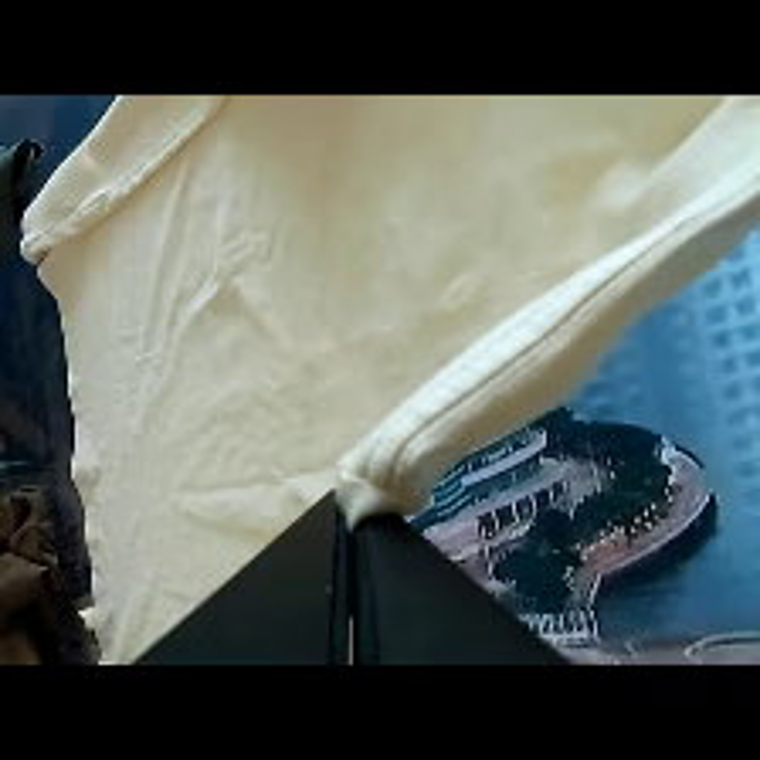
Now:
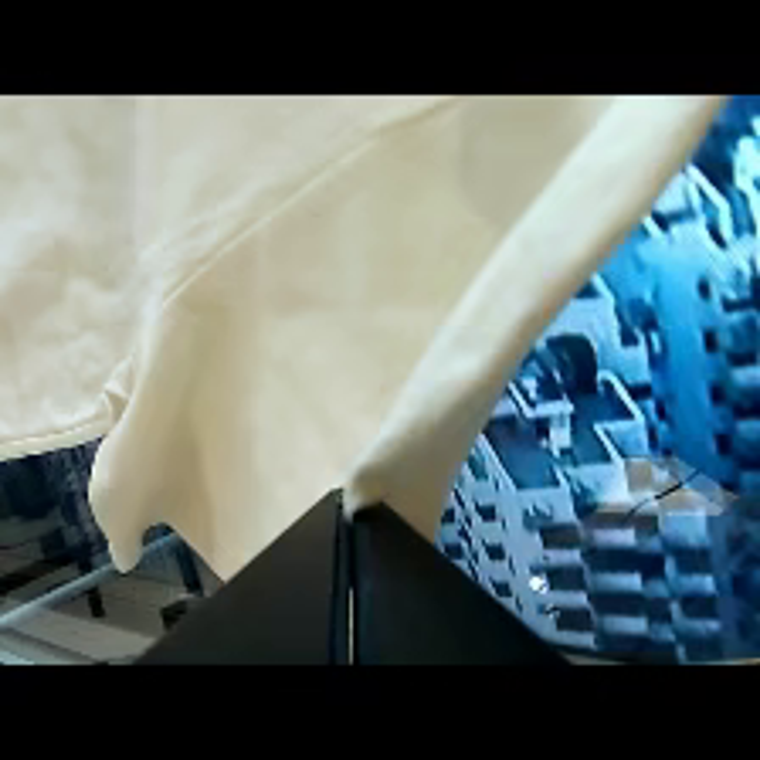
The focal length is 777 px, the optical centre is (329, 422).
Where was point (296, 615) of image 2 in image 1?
on the gripper
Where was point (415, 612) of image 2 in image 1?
on the gripper
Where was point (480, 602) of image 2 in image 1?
on the gripper
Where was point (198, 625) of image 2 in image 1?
on the gripper
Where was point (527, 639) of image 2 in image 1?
on the gripper
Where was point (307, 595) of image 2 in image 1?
on the gripper
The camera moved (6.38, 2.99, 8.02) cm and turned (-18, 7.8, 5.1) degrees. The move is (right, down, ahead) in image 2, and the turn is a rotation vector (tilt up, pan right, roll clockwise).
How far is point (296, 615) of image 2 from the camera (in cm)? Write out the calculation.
Match in image 1: it moves with the camera, so can't triangulate
Depth by eye ≈ 10.9 cm
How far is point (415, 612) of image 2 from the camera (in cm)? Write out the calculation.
Match in image 1: it moves with the camera, so can't triangulate
Depth by eye ≈ 11.0 cm
